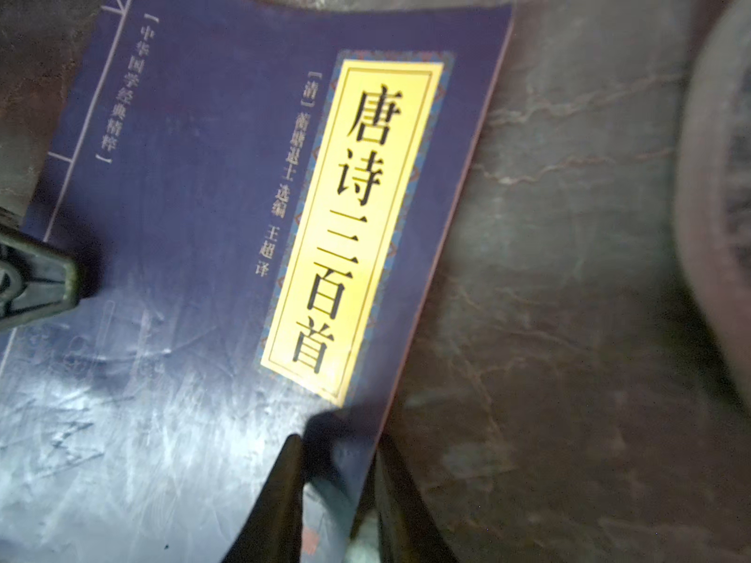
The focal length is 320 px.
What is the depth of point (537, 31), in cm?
8.6
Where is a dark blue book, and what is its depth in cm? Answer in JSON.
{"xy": [265, 137], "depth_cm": 10.6}
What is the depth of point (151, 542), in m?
0.12
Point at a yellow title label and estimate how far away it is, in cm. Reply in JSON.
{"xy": [384, 95], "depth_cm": 9.5}
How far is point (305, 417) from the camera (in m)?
0.10
